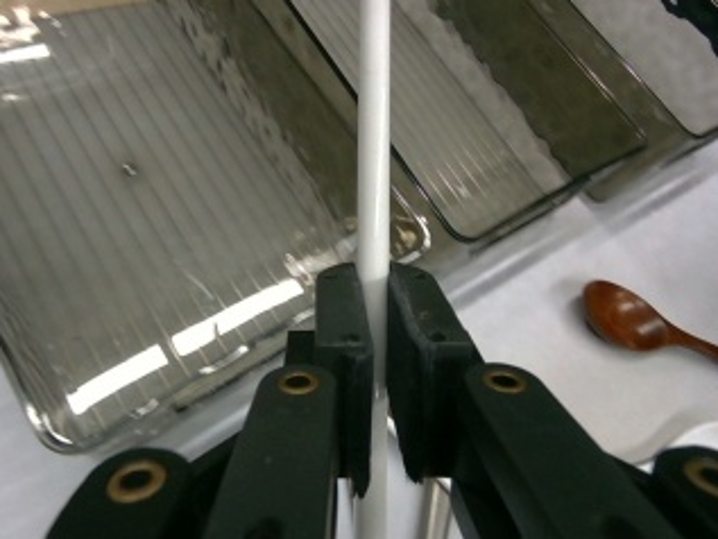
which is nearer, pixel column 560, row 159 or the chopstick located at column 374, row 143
the chopstick located at column 374, row 143

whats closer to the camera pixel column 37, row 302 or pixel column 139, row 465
pixel column 139, row 465

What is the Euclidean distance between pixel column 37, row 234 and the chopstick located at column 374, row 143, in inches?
about 7.9 inches

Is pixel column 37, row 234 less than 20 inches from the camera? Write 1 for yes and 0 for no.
1

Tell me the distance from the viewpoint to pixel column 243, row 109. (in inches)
about 11.4 inches

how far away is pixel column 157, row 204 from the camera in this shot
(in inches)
about 10.0 inches

